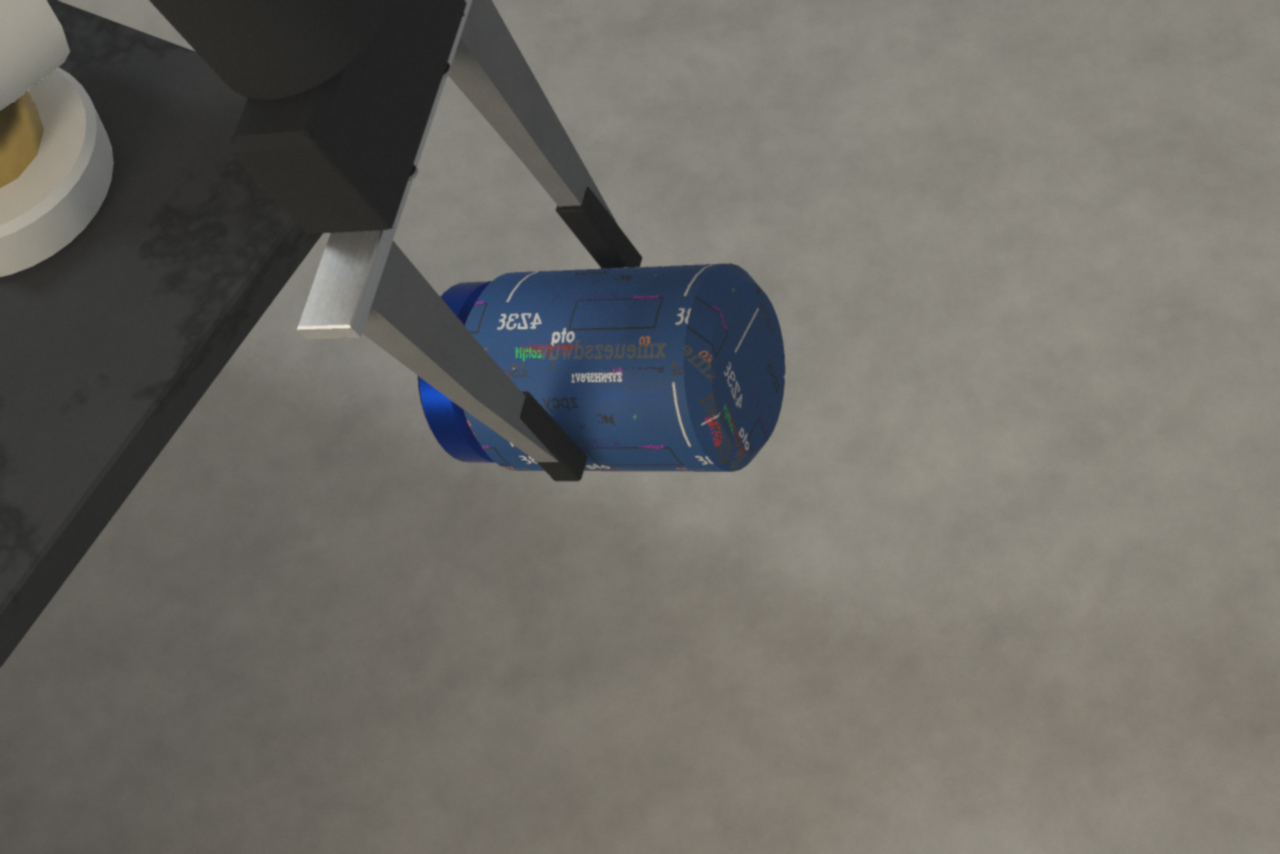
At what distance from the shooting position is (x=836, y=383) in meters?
1.901

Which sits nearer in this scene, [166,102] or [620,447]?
[620,447]

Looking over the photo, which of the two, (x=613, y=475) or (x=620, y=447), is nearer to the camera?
(x=620, y=447)

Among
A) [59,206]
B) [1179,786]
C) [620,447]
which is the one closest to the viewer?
[620,447]

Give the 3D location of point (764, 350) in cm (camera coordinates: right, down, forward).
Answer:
(3.9, -2.4, 73.2)

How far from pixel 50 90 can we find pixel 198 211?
97mm

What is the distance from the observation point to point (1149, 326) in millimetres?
1894

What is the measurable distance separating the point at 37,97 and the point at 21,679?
0.779 metres

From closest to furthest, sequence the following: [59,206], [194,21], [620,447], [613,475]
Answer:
[194,21]
[620,447]
[59,206]
[613,475]

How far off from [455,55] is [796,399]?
124.1 centimetres

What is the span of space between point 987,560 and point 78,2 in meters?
1.041

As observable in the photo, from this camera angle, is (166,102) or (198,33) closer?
(198,33)

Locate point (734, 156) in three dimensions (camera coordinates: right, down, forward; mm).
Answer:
(82, -234, 2041)

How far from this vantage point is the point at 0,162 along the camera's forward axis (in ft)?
3.721

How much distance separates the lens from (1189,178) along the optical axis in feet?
6.462

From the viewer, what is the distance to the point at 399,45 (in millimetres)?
624

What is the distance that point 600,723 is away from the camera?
5.778ft

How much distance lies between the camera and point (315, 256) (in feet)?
6.679

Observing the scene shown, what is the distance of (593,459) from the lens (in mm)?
731

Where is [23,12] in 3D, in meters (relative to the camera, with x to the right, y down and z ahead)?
(-0.283, -0.190, 1.082)

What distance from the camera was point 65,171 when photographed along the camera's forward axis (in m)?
1.146

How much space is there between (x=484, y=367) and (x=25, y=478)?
48.1 cm

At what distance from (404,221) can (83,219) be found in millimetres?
889
